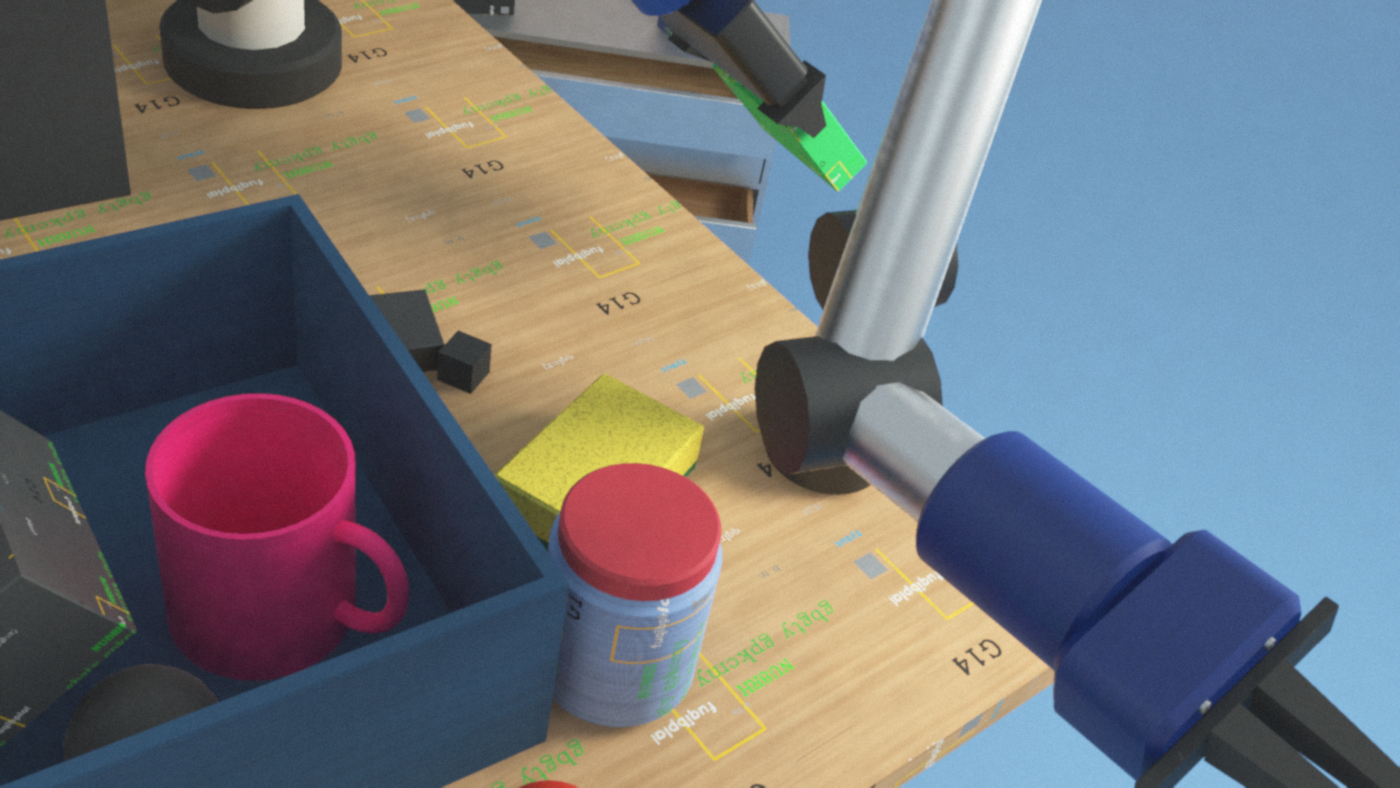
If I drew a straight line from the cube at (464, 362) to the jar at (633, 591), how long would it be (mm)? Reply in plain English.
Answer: A string stretched from the cube at (464, 362) to the jar at (633, 591) would measure 260mm.
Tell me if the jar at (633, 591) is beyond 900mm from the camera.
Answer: No
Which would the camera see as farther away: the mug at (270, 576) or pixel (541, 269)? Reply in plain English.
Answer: Checking the mug at (270, 576) against pixel (541, 269), the farther from the camera turns out to be pixel (541, 269).
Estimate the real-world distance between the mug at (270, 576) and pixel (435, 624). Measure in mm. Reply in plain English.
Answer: As the crow flies, the mug at (270, 576) to pixel (435, 624) is 101mm.
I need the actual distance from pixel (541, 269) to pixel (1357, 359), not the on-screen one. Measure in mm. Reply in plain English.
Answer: From pixel (541, 269) to pixel (1357, 359) it is 2057mm.
